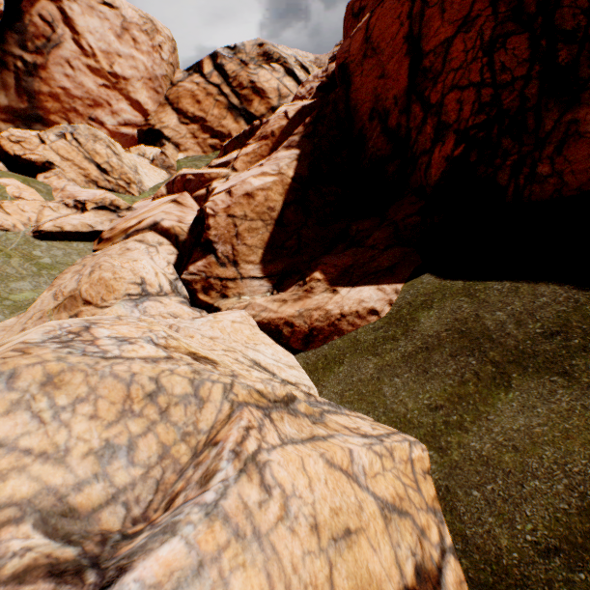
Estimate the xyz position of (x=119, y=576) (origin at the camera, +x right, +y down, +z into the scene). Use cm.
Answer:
(-148, 236, 257)

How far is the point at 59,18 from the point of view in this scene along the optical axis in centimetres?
2880

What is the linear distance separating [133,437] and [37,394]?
1.25 metres

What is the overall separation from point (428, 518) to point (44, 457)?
244 inches

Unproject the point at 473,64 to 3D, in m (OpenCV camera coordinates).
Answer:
(6.77, -8.75, 11.81)

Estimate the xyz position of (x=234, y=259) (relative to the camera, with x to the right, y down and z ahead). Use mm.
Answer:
(-2679, -1569, 13591)

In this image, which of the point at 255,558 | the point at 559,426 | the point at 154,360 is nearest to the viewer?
the point at 255,558

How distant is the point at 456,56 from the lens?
1239cm

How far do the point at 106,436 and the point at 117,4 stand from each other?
4593 cm

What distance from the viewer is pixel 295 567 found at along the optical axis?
3238mm

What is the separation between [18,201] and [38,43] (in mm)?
22750

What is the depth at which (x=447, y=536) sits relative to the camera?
232 inches

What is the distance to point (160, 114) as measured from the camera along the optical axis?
1402 inches

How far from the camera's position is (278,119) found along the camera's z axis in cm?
2035

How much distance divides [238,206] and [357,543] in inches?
509

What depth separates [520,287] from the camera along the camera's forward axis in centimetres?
860

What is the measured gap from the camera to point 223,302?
1289cm

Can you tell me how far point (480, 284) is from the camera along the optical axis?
366 inches

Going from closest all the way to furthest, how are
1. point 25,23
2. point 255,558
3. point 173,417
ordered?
1. point 255,558
2. point 173,417
3. point 25,23

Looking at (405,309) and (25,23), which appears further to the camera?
(25,23)

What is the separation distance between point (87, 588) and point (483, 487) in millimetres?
6774

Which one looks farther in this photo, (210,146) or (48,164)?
(210,146)

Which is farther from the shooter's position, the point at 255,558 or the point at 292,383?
the point at 292,383
